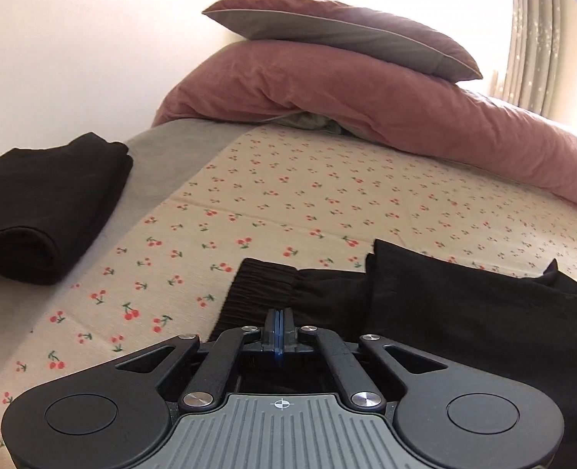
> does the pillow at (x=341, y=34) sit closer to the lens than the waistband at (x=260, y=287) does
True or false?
false
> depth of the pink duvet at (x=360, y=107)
52.1 cm
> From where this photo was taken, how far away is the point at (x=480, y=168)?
54.1 cm
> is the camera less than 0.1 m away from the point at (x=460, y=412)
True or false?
true
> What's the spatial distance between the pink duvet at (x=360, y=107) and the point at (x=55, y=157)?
54.0 cm
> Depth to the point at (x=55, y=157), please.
29.4 cm
